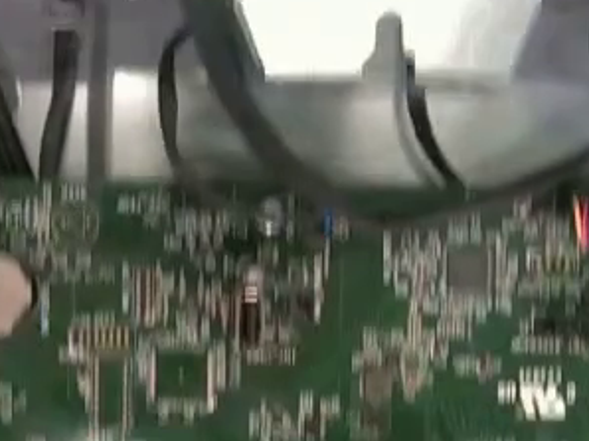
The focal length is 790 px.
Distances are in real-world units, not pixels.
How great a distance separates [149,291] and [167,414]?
32 millimetres

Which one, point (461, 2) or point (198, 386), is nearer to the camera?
point (461, 2)

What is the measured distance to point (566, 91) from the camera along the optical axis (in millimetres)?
233

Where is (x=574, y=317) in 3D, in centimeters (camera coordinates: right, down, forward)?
(7.2, 2.6, 21.8)

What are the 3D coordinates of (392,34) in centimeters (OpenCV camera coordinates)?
(1.5, -2.9, 12.9)

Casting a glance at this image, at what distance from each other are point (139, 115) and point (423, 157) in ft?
0.259

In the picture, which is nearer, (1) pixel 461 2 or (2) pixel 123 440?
(1) pixel 461 2

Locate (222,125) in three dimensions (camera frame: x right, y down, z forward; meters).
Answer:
(-0.020, -0.026, 0.219)

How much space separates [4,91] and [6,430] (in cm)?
9.3

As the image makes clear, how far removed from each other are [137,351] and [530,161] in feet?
0.394

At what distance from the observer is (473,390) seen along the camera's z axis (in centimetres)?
21.3

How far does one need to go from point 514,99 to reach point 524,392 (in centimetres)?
8.0

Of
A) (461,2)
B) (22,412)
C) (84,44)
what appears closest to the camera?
(461,2)

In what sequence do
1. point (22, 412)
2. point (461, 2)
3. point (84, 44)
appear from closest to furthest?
point (461, 2)
point (22, 412)
point (84, 44)

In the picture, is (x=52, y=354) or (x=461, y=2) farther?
(x=52, y=354)

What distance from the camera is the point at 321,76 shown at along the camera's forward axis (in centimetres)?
12.7

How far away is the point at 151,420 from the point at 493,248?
0.100 m

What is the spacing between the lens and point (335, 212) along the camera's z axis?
179 mm

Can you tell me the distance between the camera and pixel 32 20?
215mm

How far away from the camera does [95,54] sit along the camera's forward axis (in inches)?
8.47

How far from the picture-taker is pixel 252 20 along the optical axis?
125mm

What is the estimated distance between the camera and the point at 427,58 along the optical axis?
130 mm

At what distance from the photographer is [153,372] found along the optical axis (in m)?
0.200
